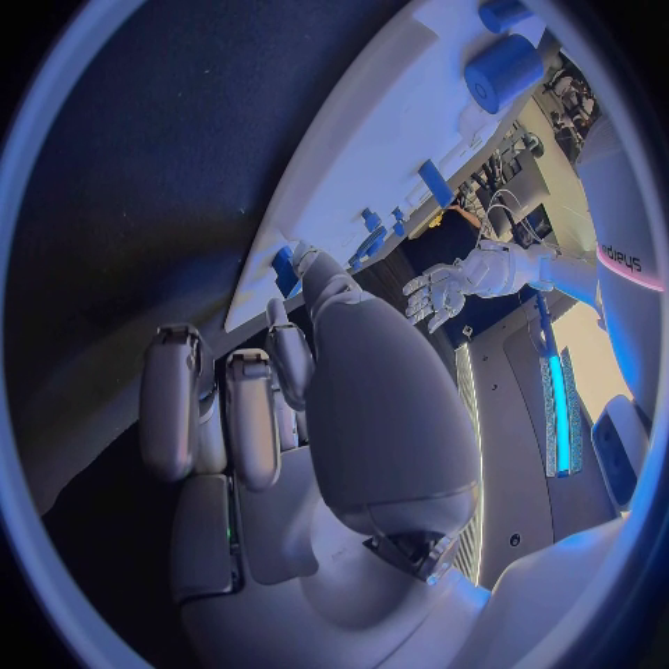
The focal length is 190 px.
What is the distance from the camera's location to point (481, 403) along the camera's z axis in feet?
4.817

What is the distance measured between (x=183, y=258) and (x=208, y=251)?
13 millimetres

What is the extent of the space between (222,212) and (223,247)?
0.021 meters

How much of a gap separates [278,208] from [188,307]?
7.4cm

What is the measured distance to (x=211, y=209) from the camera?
6.0cm

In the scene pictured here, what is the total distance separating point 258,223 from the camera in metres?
0.092

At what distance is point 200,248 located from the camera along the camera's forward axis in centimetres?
7.1

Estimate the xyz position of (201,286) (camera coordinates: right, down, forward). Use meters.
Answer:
(-0.076, -0.022, 0.094)

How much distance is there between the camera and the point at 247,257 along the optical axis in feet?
0.354

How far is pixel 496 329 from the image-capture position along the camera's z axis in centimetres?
195.0

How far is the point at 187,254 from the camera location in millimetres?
67

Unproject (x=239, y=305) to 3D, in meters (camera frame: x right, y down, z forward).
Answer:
(-0.079, -0.019, 0.151)

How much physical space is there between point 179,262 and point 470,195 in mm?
1702

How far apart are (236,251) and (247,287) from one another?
41 mm

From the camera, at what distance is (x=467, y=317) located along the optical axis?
7.549ft

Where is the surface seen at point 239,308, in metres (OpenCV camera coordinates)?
(-0.081, -0.018, 0.156)

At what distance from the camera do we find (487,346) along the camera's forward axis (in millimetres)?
1936
